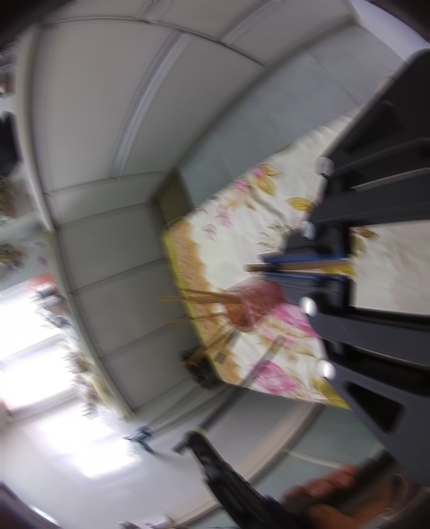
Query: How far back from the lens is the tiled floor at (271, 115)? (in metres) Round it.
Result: 0.56 m
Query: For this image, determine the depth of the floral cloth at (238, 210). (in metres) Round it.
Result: 0.43 m
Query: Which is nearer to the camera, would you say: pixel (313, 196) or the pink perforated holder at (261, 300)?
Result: Pixel (313, 196)
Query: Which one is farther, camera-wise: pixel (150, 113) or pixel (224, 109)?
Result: Pixel (224, 109)
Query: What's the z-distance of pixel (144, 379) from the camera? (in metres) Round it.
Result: 1.05 m
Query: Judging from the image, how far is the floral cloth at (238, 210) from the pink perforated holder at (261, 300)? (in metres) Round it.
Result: 0.20 m
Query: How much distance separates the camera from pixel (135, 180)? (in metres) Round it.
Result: 0.92 m
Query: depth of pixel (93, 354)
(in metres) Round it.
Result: 0.91 m
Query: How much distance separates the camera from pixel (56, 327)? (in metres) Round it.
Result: 1.26 m
